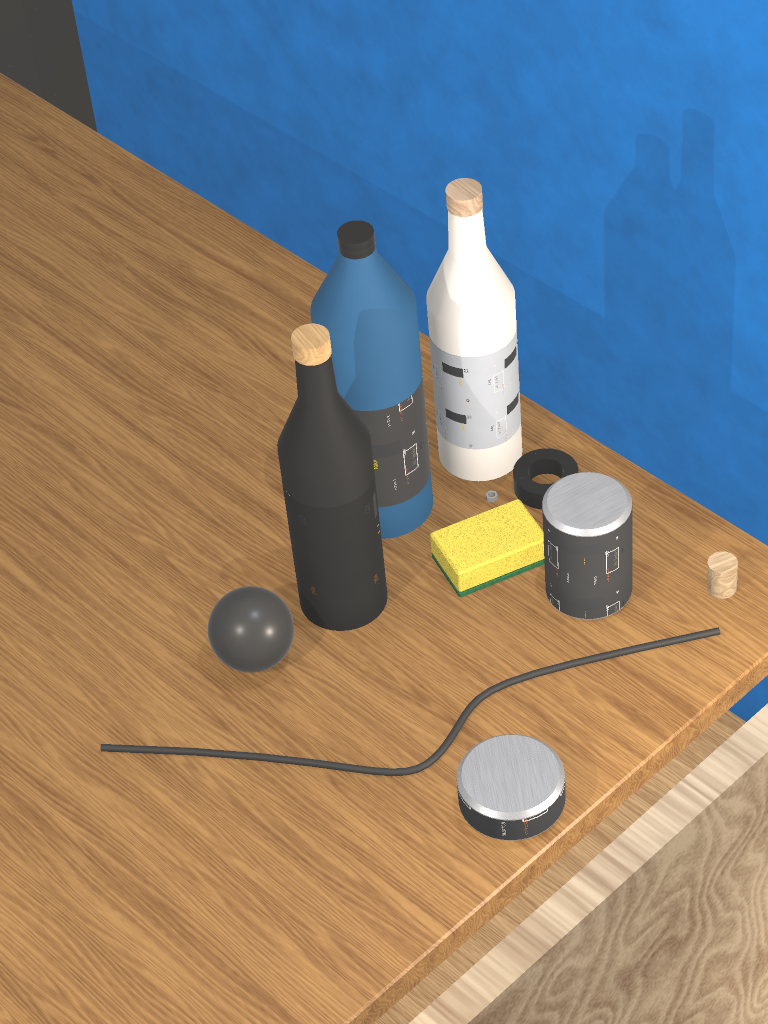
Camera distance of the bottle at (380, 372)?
Roughly 6.6 ft
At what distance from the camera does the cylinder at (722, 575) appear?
Roughly 6.7 ft
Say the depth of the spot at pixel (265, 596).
Roughly 6.6 ft
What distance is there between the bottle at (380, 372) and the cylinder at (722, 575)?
Roughly 1.1 ft
